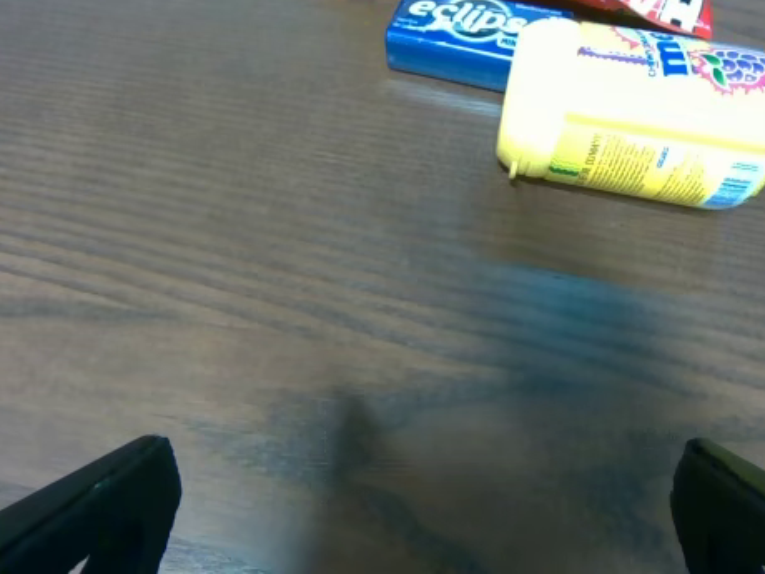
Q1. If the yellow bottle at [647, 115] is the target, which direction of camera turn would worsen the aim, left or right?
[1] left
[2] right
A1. [1]

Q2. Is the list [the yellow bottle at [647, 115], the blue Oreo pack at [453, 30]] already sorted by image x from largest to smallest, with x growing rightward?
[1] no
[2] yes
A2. [2]

